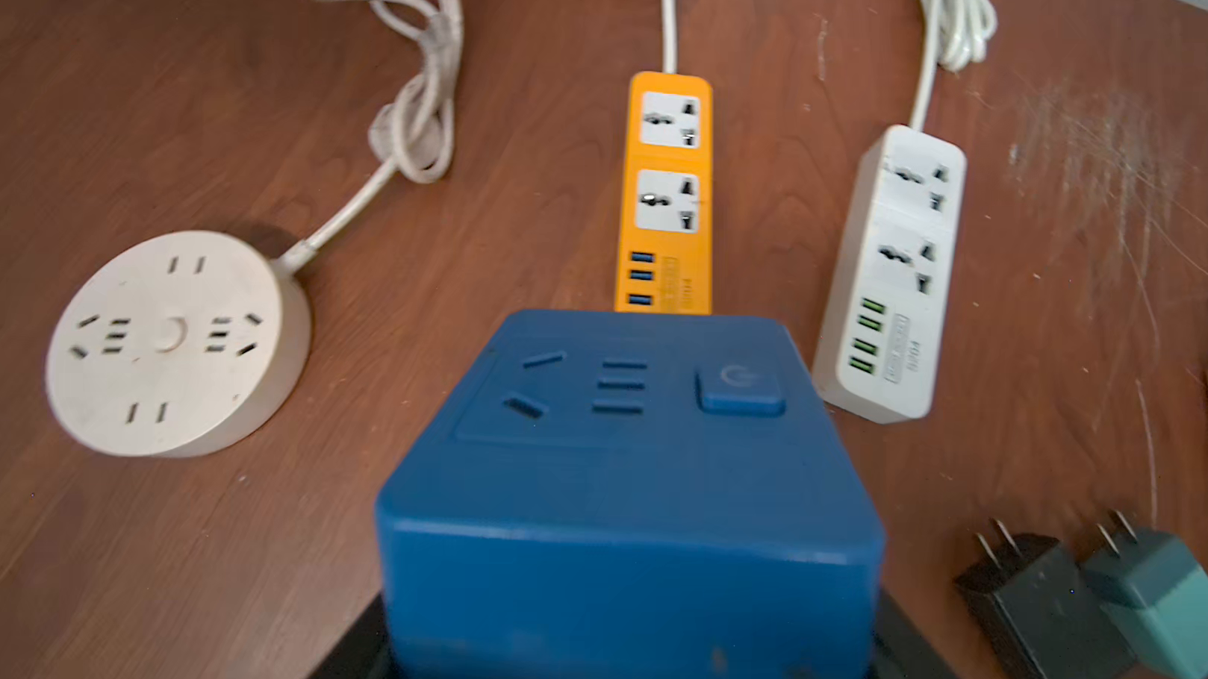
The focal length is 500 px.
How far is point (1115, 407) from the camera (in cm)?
29.1
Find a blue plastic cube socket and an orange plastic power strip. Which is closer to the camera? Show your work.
Blue plastic cube socket: pixel (631, 523), depth ≈ 5.7 cm
Orange plastic power strip: pixel (669, 187), depth ≈ 28.0 cm
Depths: 5.7 < 28.0
Closer: blue plastic cube socket
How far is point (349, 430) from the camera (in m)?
0.255
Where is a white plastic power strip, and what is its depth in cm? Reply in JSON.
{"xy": [889, 273], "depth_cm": 27.3}
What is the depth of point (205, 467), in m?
0.245
